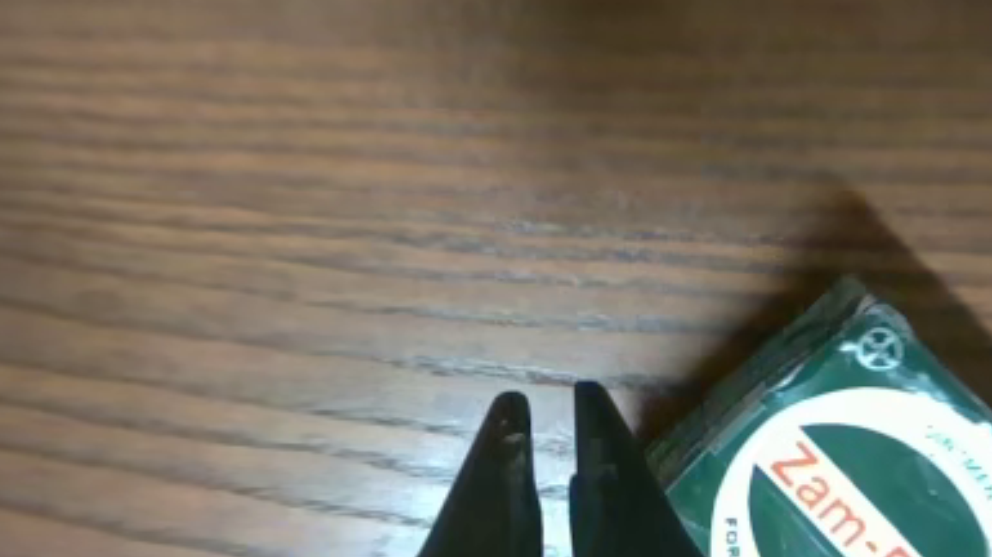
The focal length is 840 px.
What 3D move, in the hand's own frame, puts the fingertips on the green Zam-Buk packet? Answer in centimeters. Digits only. Use signs: + is right and up and forward.
=> 5.8, -4.2, 3.2
